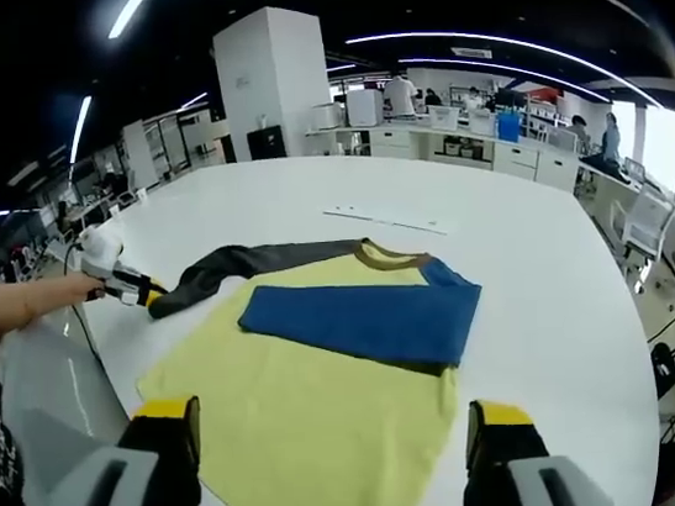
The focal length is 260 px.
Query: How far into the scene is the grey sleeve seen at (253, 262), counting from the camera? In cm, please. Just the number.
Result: 44.7
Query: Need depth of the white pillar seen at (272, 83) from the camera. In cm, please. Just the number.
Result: 231.8
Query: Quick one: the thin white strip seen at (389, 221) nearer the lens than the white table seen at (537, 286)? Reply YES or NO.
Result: NO
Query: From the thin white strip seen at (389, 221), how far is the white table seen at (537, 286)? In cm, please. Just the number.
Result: 33.1
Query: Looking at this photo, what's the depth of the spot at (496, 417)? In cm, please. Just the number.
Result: 7.3
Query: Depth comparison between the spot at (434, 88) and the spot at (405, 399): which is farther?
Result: spot at (434, 88)
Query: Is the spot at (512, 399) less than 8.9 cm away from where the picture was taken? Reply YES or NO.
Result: NO
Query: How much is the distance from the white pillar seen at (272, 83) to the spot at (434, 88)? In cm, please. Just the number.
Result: 499.2
